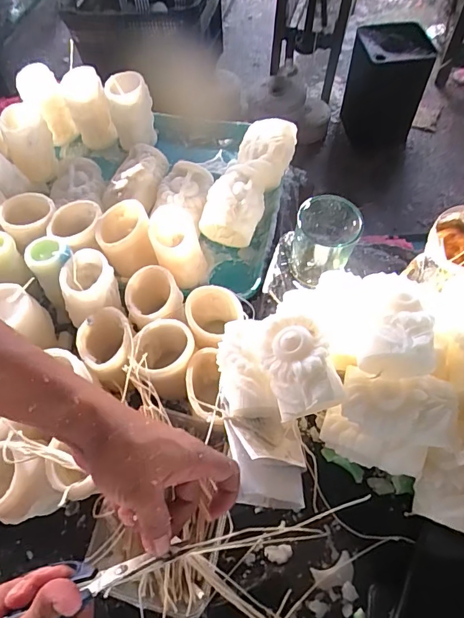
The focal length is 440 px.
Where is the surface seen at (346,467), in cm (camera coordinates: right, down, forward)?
(11.8, 16.3, 45.5)

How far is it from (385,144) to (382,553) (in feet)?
5.534

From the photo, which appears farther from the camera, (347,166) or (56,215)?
(347,166)

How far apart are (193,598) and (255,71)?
2.258 metres

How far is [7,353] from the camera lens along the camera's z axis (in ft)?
1.001

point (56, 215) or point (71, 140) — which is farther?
point (71, 140)

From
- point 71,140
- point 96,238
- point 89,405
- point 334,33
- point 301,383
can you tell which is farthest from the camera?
point 334,33

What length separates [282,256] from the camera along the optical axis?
1.911 feet

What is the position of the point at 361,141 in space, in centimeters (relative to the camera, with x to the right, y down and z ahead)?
(52.1, -67.7, 178.2)

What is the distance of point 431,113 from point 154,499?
2081mm

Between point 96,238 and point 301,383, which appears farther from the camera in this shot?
point 96,238

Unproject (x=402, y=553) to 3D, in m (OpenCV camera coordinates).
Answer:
(0.159, 0.228, 0.412)

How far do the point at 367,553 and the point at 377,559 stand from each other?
0.034ft

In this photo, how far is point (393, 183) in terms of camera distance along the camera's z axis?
1719 mm

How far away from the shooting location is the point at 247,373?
426 mm

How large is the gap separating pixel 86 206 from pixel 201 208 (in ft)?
0.512

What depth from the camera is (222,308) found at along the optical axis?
0.529m

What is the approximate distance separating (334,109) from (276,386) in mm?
1770

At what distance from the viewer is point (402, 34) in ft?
5.204

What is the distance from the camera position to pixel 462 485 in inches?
15.74

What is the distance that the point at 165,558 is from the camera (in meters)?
0.351

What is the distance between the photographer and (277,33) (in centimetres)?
173.9

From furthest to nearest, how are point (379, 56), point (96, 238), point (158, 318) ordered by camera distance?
point (379, 56)
point (96, 238)
point (158, 318)
